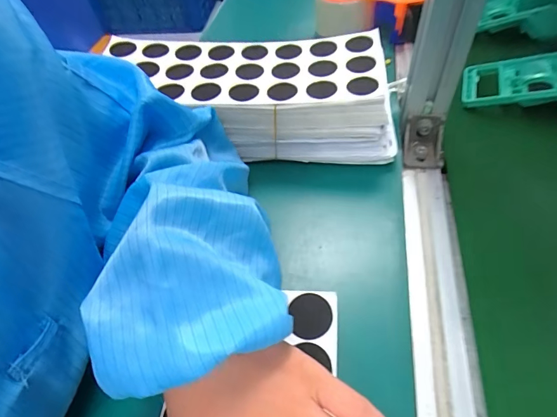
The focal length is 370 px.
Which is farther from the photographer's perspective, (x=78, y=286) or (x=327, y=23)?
(x=327, y=23)

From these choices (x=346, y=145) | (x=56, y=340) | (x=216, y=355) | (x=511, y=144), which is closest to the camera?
(x=216, y=355)

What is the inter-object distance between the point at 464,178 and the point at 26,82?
574mm

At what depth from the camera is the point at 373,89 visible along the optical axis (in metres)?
0.33

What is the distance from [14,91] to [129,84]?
0.11 metres

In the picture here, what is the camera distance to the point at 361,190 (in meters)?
0.37

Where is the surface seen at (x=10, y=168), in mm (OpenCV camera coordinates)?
(-134, -20, 183)

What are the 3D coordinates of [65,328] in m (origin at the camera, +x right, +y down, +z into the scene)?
(-0.128, 0.072, 0.219)

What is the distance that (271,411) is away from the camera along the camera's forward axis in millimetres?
171

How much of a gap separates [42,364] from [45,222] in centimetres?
8.1

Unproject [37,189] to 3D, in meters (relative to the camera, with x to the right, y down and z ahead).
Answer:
(-0.125, -0.010, 0.190)

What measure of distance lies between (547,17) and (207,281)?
1.996ft

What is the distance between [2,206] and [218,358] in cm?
13.6

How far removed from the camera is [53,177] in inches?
7.52

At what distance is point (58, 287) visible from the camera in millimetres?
211

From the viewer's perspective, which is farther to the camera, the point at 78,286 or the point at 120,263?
the point at 78,286

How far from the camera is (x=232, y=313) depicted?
17.3cm

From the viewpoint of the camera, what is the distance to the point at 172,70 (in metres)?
0.39

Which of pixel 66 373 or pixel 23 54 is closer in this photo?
pixel 23 54

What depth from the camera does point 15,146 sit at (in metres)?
0.18

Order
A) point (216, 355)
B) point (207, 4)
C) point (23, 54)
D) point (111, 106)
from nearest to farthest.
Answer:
point (216, 355) → point (23, 54) → point (111, 106) → point (207, 4)

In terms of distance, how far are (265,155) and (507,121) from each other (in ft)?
1.00

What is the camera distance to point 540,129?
0.45 metres
